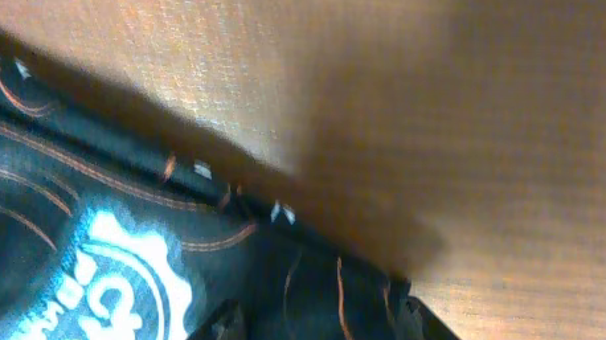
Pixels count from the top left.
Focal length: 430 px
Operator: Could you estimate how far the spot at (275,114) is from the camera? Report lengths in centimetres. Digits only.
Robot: 12.0
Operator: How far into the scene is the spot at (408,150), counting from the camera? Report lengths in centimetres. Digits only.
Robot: 11.9
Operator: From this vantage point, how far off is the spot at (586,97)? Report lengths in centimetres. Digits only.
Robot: 11.5
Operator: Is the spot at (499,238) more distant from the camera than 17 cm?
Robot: no
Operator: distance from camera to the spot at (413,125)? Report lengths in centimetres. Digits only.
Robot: 11.8
